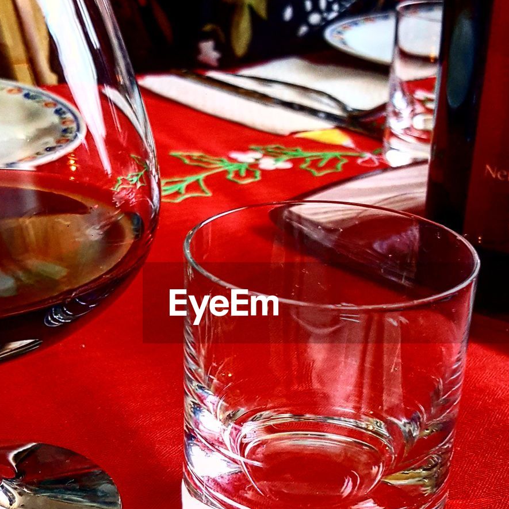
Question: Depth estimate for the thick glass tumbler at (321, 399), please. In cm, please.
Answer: 43.5cm.

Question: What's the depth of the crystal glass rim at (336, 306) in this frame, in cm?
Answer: 38.0cm.

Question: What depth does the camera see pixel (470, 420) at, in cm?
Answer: 47.6cm.

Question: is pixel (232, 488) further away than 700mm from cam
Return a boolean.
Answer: False

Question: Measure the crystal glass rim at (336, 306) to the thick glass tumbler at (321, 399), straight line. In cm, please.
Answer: 6.2cm.

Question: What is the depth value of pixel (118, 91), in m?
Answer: 0.420m.

